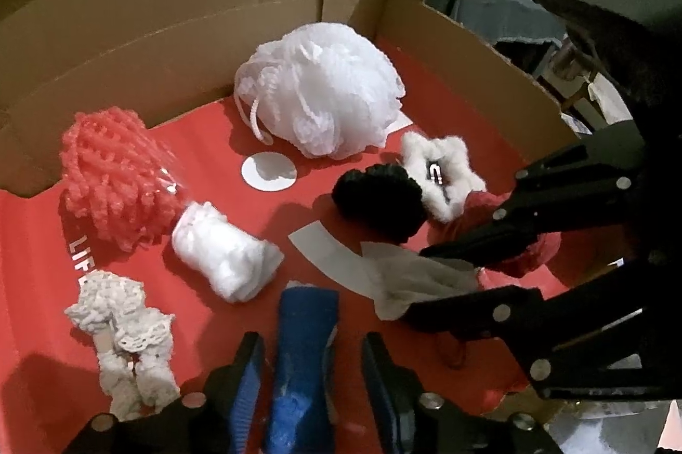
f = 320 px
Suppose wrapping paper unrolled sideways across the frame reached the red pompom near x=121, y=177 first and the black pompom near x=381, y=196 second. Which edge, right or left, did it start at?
left
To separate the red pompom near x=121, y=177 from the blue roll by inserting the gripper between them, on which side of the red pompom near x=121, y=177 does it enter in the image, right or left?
right
